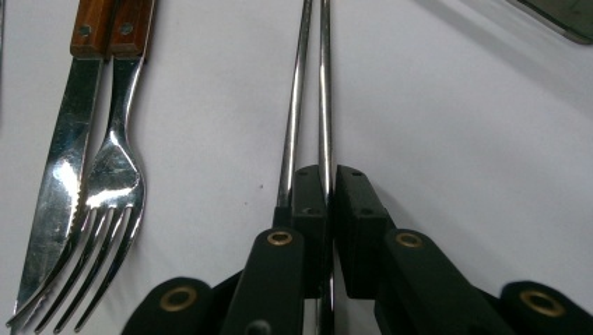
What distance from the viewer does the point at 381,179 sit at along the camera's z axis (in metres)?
0.113

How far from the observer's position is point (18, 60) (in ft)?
0.446

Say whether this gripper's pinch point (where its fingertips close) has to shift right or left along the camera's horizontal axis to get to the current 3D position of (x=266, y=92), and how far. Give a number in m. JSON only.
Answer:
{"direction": "left", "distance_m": 0.021}

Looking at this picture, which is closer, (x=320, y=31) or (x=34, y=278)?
(x=34, y=278)

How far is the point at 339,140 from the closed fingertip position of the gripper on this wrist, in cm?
2.0

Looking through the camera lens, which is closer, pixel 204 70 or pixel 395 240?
pixel 395 240

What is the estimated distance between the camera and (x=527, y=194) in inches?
4.30

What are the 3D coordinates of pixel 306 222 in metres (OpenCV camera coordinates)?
(0.003, 0.013, 0.073)

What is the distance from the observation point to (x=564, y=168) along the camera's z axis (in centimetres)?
11.2

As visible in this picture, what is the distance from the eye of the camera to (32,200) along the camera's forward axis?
11.4cm

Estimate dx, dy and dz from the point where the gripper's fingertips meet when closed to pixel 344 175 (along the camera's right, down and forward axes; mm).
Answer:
(5, -4, -24)

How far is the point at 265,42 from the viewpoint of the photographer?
5.31 inches

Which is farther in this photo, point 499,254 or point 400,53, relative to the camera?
point 400,53

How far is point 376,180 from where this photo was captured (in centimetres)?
11.3

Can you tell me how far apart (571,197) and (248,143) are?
0.120 m

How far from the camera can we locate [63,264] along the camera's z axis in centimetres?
10.3

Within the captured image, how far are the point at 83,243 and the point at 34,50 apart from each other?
9.8cm

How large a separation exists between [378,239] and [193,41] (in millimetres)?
118

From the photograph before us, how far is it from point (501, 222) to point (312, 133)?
0.075 m

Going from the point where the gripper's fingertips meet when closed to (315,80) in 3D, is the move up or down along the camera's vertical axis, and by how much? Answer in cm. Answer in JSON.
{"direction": "up", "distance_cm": 4.3}

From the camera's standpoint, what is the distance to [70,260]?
4.06 inches

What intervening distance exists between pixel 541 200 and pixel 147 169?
146 mm

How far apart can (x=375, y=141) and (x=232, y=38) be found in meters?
0.078

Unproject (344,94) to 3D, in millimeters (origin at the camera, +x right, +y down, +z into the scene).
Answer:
(20, -30, 125)

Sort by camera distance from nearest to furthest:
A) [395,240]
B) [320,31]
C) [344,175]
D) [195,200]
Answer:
[395,240] < [344,175] < [195,200] < [320,31]

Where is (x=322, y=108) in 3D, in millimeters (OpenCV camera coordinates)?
(11, -24, 123)

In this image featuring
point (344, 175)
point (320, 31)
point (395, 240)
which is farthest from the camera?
point (320, 31)
